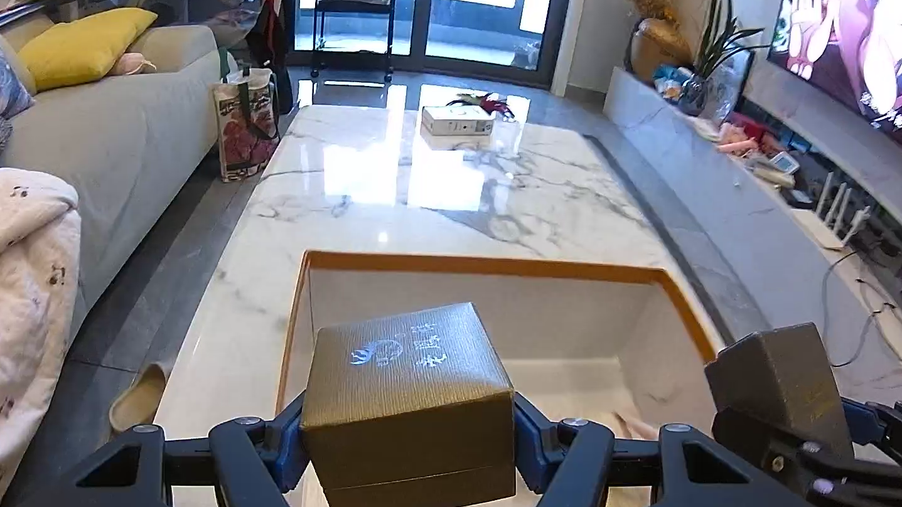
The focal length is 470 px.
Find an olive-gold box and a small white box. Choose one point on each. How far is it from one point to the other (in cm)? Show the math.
Olive-gold box: pixel (409, 403), depth: about 11.2 cm
Small white box: pixel (457, 120), depth: about 79.7 cm
Offset in the image plane: about 34.0 cm
Depth offset = 79.7 - 11.2 = 68.5 cm
Straight-line distance = sqrt(offset in the image plane^2 + depth offset^2) = sqrt(34.0^2 + 68.5^2) = 76.5 cm
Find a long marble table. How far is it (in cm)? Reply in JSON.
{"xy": [475, 196], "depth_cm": 64.7}
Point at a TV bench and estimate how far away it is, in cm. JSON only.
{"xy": [725, 164], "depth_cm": 136.3}
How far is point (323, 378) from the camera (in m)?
0.127
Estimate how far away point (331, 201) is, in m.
0.598
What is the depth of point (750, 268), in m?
1.245
